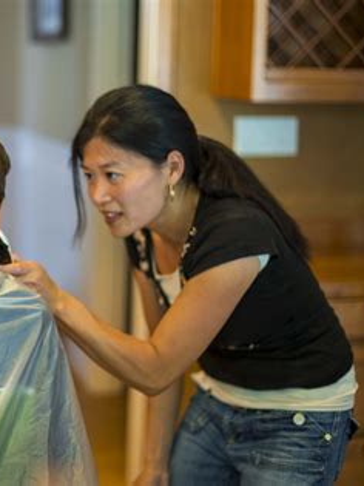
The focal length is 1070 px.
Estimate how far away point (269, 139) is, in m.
3.283
